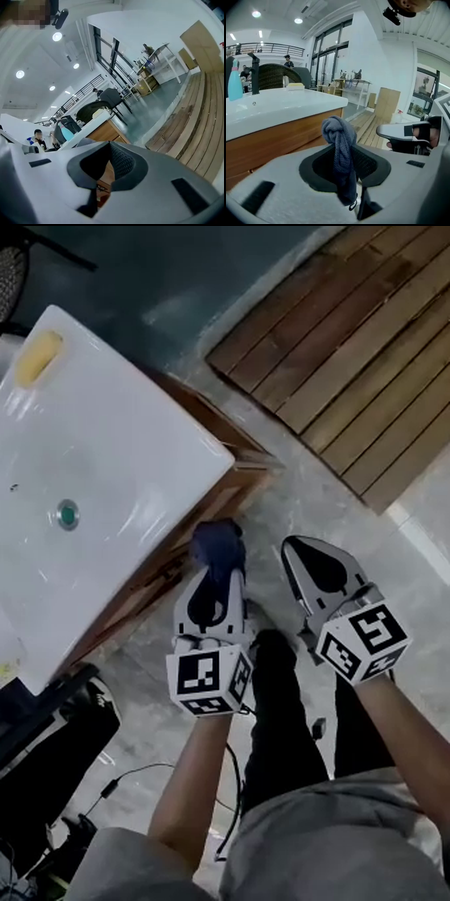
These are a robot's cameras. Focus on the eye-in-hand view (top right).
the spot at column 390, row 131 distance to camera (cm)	10.5
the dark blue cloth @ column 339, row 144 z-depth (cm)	9.7
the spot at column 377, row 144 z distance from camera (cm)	84.3
